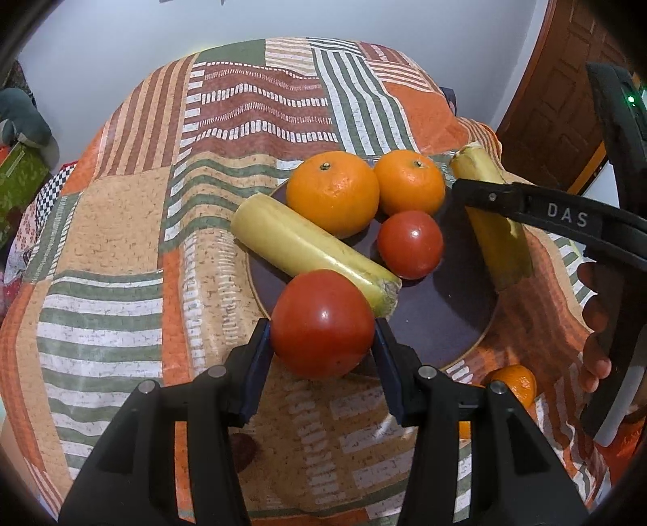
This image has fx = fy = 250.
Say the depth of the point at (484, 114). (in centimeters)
About 145.7 centimeters.
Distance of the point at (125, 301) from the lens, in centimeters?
The point at (125, 301) sits about 14.4 centimeters away.
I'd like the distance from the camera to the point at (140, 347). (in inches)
5.2 inches, roughly.
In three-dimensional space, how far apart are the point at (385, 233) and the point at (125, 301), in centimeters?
The distance is about 19.9 centimeters.
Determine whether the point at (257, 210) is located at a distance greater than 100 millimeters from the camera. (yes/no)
yes
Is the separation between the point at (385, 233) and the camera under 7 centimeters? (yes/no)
no
